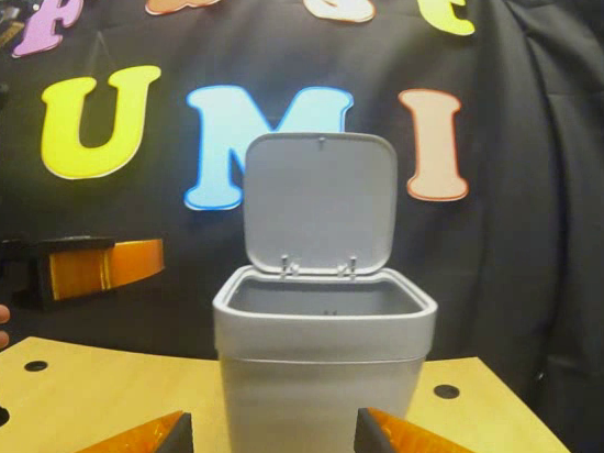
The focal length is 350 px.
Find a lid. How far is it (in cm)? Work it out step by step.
Location: (321, 176)
Edges: (242, 202), (394, 204)
Apparent size = sqrt((394 - 242)^2 + (204 - 202)^2) = 152 px
Physical size: about 20.6 cm
Depth = focal length * physical size / apparent size = 350 * 20.6 / 152 = 47.4 cm
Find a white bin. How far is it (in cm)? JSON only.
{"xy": [325, 321], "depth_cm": 26.9}
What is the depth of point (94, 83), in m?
0.632
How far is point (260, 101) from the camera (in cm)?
67.4
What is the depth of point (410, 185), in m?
0.721
